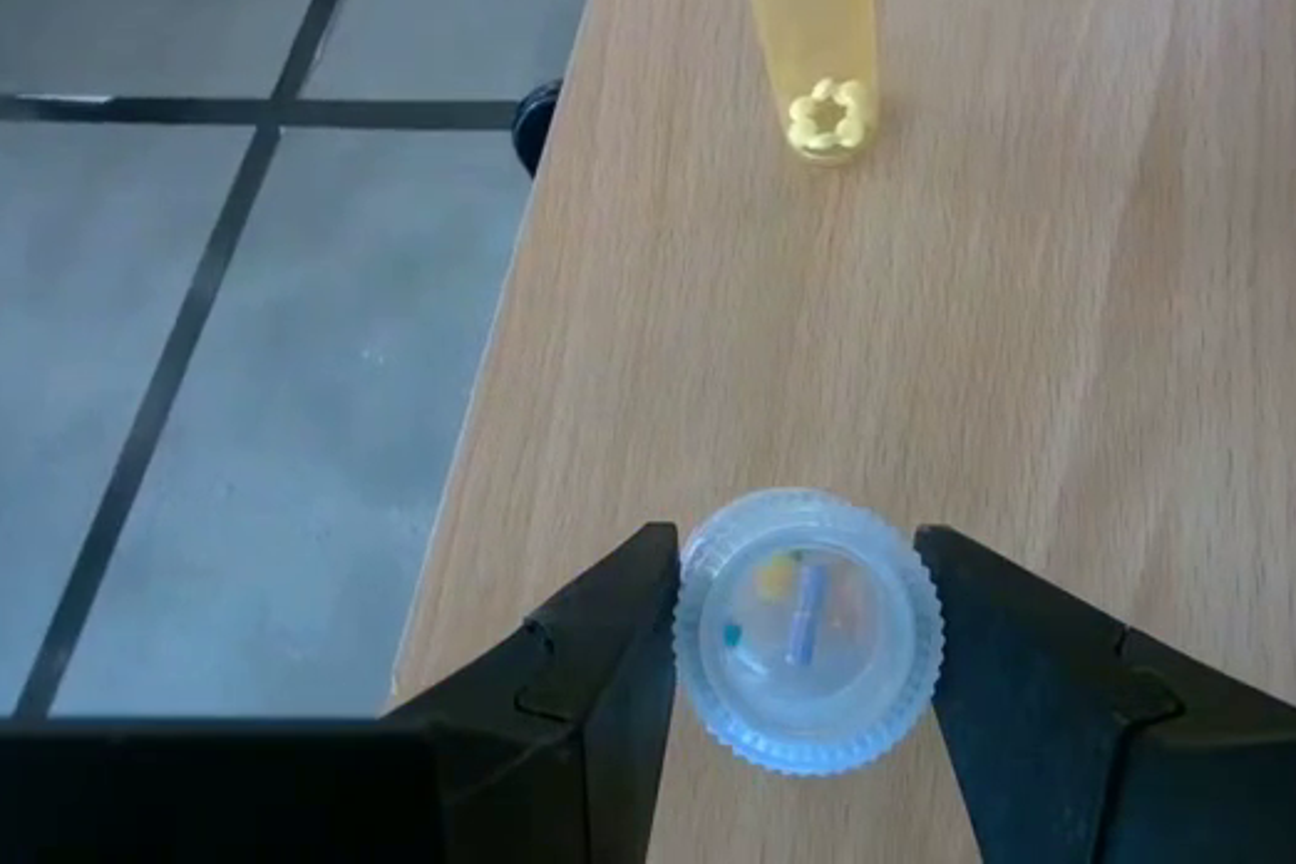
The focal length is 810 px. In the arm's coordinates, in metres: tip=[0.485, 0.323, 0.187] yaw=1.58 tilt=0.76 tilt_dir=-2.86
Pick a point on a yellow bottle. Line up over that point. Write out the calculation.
Yellow bottle: at (820, 58)
Spot straight below the gripper: (812, 563)
Gap right in the image ≈ 0.003 m
Gap up in the image ≈ 0.099 m
Image right, in the arm's axes = (cos(yaw), sin(yaw)) = (cos(1.58), sin(1.58)) = (-0.009, 1.000)
Image up, in the arm's axes = (-sin(yaw), cos(yaw)) = (-1.000, -0.009)
Move = gap right × image right + gap up × image up = 0.003 × (-0.009, 1.000) + 0.099 × (-1.000, -0.009) = (-0.099, 0.002) m
New position = tip + move = (0.485, 0.323) + (-0.099, 0.002) = (0.386, 0.325) m
Length of the move = √((-0.099)² + 0.002²) = 0.099 m
Lined up already (within 0.02 m)? 0.099 ≥ 0.02, so no
